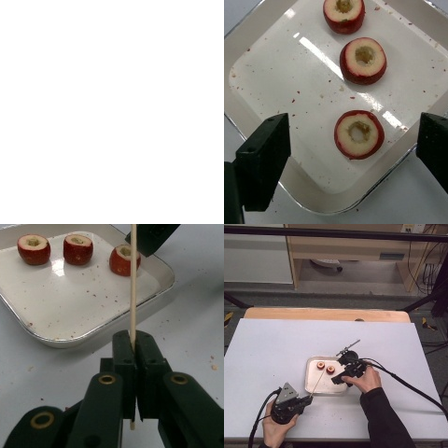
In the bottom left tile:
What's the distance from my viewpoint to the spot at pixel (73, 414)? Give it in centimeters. Looks like 6.3 centimeters.
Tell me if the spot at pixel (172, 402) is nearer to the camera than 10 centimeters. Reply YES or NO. YES
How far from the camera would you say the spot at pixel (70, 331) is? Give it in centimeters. It's roughly 15.4 centimeters from the lens.
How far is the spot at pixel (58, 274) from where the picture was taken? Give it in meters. The camera is 0.190 meters from the spot at pixel (58, 274).
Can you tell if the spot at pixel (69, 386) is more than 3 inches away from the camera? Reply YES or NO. YES
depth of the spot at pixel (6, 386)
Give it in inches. The camera is 4.9 inches from the spot at pixel (6, 386).
